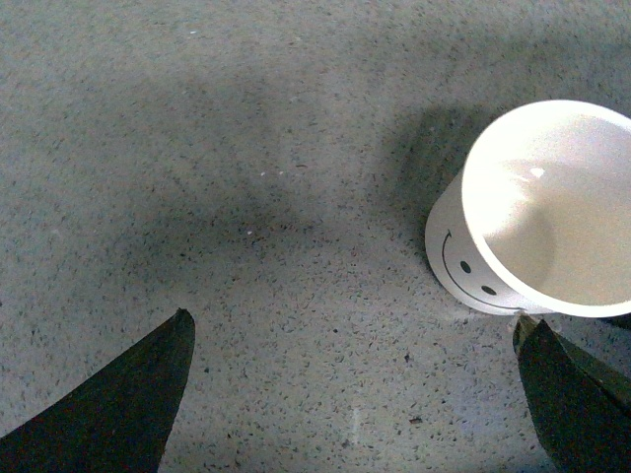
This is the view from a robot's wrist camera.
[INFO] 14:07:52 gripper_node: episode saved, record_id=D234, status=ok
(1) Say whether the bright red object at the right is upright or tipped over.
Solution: It's white, not red.
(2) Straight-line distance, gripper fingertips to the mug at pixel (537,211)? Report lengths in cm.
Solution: 19.7
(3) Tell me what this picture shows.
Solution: A white cup sits at the right of a speckled grey surface, with two dark gripper fingers reaching in from the bottom corners.
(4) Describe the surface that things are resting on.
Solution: It is a grey surface covered in small pale speckles and worn marks.
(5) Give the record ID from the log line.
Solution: D234
